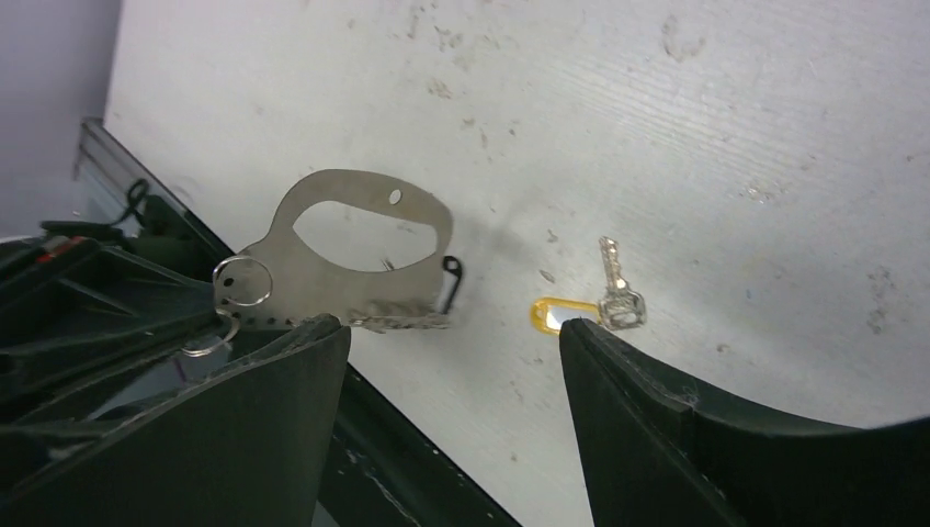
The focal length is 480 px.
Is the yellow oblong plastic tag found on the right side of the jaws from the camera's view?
yes
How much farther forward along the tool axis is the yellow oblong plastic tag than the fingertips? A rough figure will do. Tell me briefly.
Looks like 85 mm.
